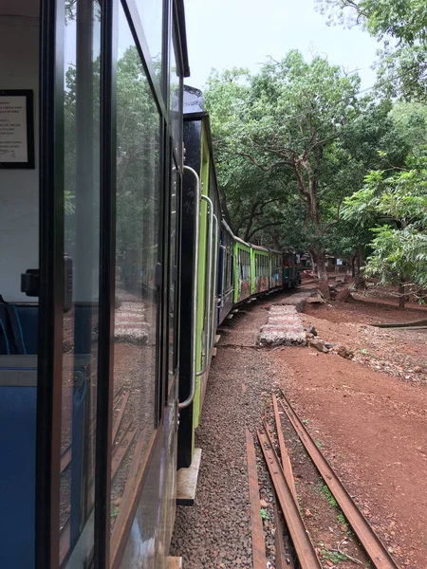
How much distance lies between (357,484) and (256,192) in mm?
18601

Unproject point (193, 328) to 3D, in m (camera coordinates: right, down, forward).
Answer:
(-0.13, 0.27, 2.55)

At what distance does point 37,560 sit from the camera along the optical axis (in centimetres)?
63

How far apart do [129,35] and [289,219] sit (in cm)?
2238

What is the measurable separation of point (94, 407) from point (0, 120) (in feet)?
6.56

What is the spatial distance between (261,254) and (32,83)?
55.4ft

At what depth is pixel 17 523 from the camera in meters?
1.15

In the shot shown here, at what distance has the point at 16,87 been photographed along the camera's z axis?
2.24 m

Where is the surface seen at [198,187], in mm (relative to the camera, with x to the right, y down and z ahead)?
(-85, -561, 2391)

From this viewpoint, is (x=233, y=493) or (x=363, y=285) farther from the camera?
(x=363, y=285)

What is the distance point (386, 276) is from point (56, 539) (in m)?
9.87

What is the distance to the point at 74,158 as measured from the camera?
80 centimetres

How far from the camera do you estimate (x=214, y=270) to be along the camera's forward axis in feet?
14.3

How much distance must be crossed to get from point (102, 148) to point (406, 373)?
9.24m

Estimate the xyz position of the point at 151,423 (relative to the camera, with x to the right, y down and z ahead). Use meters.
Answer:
(-0.23, 0.51, 1.52)

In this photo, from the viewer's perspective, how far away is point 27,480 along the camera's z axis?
1.14 metres

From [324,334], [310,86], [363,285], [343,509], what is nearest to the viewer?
[343,509]

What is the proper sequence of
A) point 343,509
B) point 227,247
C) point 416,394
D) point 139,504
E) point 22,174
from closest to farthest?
point 139,504 → point 22,174 → point 343,509 → point 416,394 → point 227,247

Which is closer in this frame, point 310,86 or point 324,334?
point 324,334

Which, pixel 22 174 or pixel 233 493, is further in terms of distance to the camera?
pixel 233 493

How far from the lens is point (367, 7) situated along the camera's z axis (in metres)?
11.0

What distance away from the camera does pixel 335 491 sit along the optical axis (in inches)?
155

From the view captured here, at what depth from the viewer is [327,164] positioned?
756 inches
